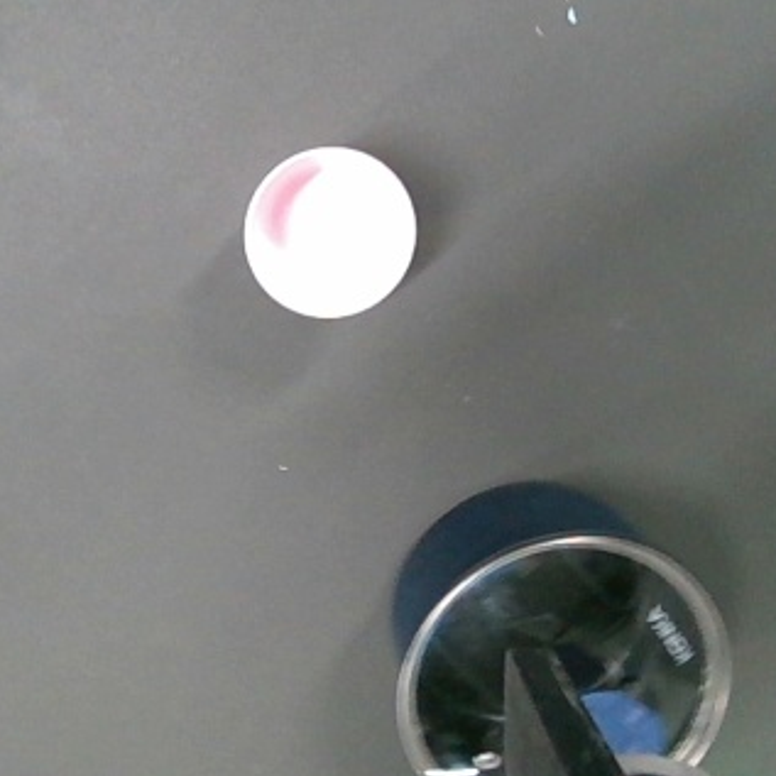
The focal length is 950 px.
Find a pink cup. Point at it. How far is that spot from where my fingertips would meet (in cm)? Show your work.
Where the fingertips would meet: pixel (242, 716), depth ~ 16.4 cm
Pink cup: pixel (329, 231), depth ~ 43.0 cm
Forward = object depth - fingertip depth = 43.0 - 16.4 = 26.6 cm
Right of the fingertips ~ 2.3 cm
Down from the fingertips ~ -11.9 cm
Straight-line distance = sqrt(forward**2 + right**2 + down**2) = sqrt(26.6**2 + 2.3**2 + (-11.9)**2) = 29.2 cm
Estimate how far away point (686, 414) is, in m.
0.541
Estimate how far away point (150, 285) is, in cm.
50.6
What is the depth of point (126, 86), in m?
0.481
